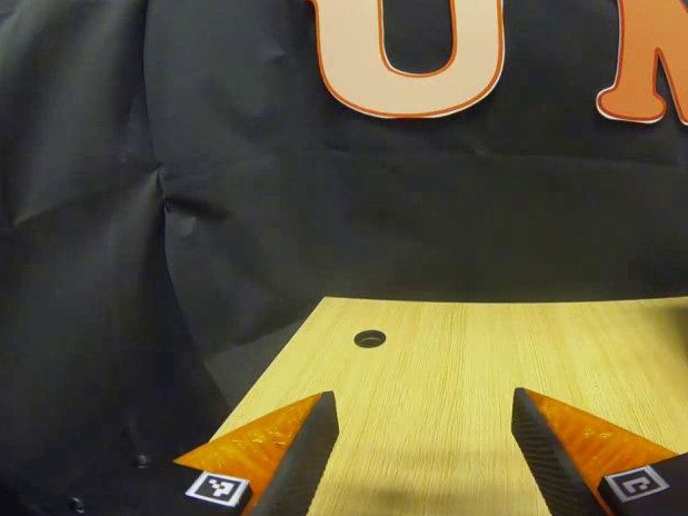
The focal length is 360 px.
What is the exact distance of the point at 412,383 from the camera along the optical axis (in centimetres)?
48.4

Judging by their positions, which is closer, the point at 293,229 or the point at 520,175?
the point at 520,175

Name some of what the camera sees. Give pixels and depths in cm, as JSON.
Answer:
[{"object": "table", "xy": [445, 370], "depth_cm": 49.6}]

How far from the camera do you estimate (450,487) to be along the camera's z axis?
0.302 meters

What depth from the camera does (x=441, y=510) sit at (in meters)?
0.275

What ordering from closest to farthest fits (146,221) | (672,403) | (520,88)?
(672,403), (520,88), (146,221)

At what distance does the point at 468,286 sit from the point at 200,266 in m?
0.510

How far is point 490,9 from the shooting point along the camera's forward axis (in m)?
0.373

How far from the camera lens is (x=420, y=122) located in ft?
1.679

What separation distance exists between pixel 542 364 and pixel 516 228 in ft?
0.852

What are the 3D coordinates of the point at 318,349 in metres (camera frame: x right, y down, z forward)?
(-0.049, 0.180, 0.600)

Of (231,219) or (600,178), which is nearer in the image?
(600,178)

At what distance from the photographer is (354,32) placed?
1.532 feet

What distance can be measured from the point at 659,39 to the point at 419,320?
27.79 inches

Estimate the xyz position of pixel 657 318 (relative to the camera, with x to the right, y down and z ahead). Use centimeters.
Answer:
(56.9, 14.1, 46.1)

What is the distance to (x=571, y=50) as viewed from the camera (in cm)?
36.1

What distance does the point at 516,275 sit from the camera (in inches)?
22.98

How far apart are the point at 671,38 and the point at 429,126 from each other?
0.453 metres
